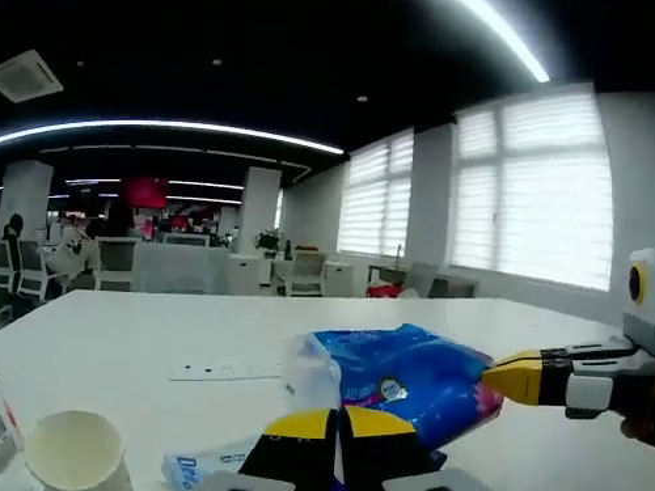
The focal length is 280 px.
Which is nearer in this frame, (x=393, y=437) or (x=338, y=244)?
(x=393, y=437)

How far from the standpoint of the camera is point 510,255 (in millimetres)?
1991

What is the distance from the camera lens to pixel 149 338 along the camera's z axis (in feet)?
1.460

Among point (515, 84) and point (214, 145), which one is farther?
point (214, 145)

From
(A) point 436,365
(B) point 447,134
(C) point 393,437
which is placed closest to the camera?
(C) point 393,437

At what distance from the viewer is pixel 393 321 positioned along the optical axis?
80.7cm

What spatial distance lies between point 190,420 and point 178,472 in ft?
0.379

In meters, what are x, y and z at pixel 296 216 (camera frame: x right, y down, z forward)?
(-0.657, -0.617, 5.873)

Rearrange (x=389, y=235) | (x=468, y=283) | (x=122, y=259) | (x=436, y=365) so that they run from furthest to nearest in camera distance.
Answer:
(x=389, y=235) → (x=468, y=283) → (x=122, y=259) → (x=436, y=365)

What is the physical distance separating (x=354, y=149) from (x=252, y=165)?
1.987m

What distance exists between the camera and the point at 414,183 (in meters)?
3.173

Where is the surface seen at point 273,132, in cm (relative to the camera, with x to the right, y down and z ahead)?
(-84.2, -173.7, 395.4)

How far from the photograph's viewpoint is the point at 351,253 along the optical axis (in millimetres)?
4190

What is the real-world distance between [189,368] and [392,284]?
8.312ft

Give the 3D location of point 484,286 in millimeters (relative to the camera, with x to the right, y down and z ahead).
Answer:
(1400, 335, 2180)

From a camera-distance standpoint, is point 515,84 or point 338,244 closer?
point 515,84

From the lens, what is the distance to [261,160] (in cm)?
505.7

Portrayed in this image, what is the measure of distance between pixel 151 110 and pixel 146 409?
4306 millimetres

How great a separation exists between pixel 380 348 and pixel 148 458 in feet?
0.786

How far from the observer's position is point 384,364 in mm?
157

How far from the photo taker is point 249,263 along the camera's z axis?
9.874 ft

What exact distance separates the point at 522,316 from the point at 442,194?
1.991 metres

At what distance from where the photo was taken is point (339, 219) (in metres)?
4.658
